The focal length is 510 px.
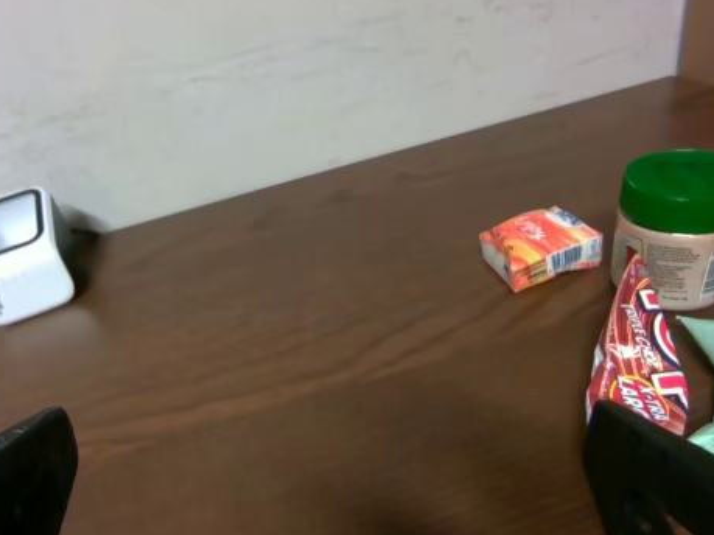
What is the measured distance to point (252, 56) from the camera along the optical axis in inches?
20.58

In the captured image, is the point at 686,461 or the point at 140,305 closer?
the point at 686,461

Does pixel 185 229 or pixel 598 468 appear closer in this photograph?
pixel 598 468

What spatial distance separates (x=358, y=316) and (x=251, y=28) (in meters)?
0.33

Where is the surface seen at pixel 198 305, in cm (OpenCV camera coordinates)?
(-13.6, 3.3, 42.4)

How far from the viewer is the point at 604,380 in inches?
10.80

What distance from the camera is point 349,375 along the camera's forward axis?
332 mm

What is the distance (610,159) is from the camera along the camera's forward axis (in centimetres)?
50.9

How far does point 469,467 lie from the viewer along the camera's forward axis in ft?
0.87

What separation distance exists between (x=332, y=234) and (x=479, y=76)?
277 mm

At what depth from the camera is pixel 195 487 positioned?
0.918ft

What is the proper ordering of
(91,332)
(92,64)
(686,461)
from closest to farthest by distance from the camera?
(686,461), (91,332), (92,64)

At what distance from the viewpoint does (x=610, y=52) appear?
622mm

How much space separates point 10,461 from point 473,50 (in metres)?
0.61

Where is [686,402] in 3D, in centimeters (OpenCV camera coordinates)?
(16.3, 6.7, 25.9)

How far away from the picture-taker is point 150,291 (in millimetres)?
456

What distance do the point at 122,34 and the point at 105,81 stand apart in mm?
51

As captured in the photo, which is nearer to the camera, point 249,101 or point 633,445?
point 633,445

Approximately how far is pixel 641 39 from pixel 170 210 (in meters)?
0.60

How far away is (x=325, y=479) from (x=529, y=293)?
0.20 meters

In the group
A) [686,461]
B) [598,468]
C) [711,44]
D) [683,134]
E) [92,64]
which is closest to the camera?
[686,461]

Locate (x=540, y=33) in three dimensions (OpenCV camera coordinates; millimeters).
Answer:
(209, -268, 590)

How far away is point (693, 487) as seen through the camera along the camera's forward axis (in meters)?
0.07
